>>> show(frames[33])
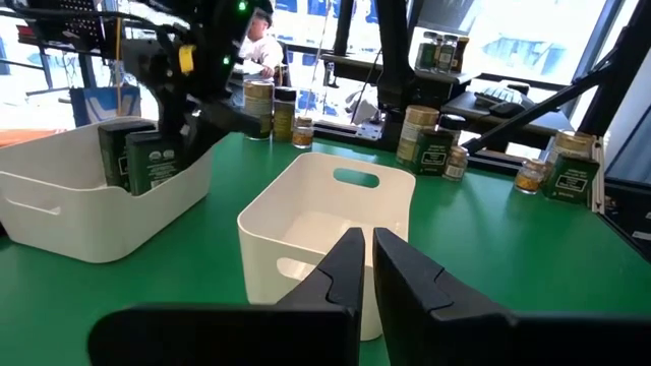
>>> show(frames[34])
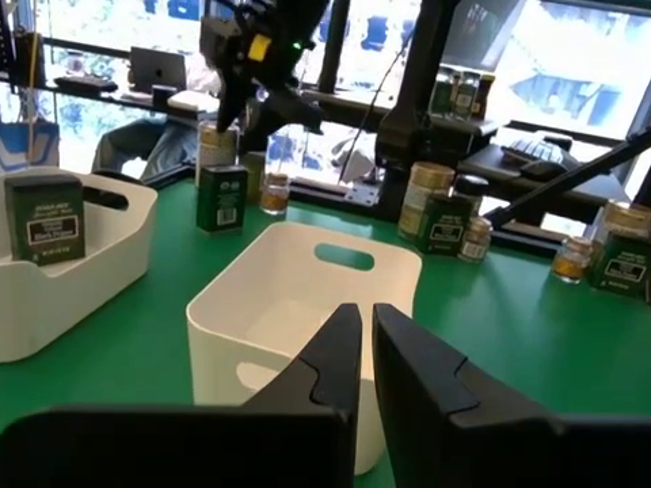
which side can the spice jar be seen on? right
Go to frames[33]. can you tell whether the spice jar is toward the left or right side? right
